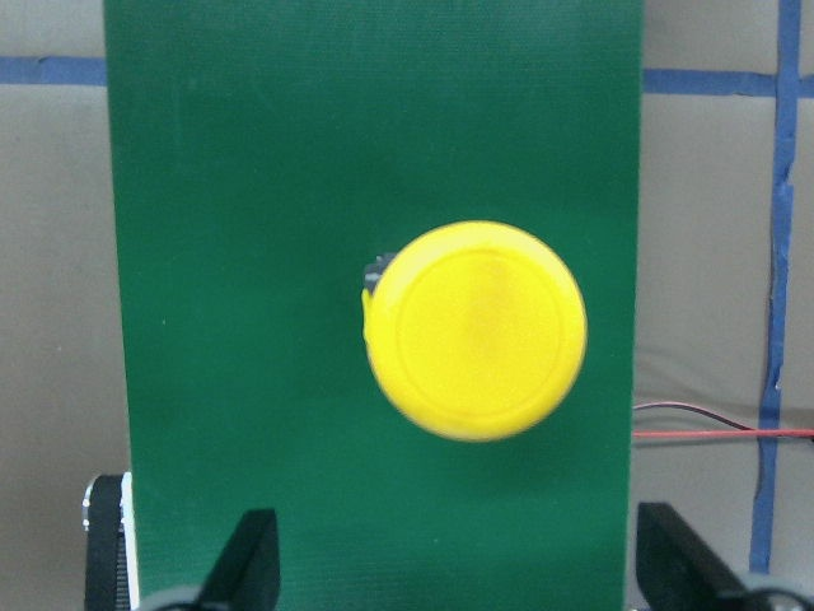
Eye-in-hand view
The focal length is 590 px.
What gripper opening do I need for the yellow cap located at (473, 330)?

5.2 cm

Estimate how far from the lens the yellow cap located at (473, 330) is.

13.5 cm

